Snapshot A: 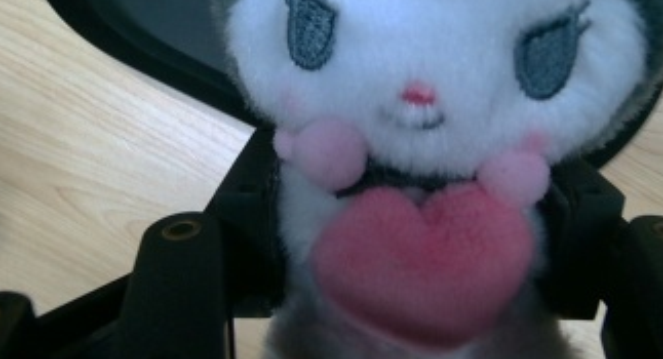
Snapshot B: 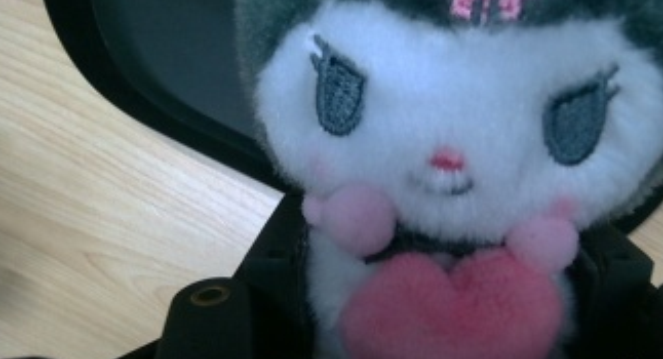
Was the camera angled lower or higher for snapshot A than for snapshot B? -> lower
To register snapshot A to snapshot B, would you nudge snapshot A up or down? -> down
